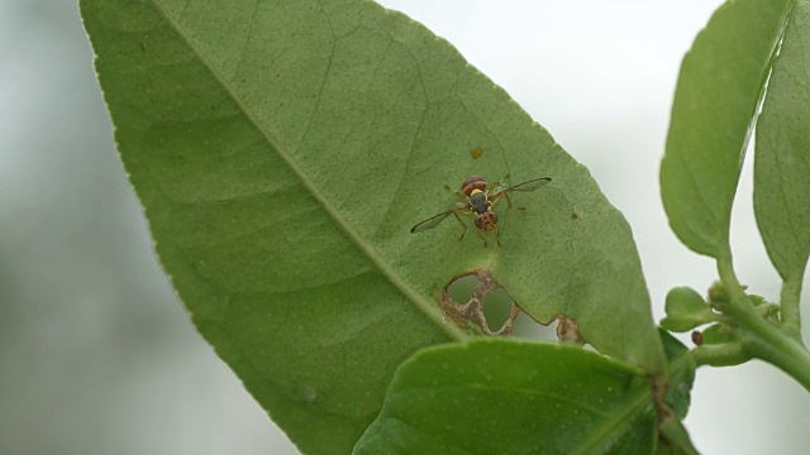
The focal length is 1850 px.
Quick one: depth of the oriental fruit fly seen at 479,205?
17 cm
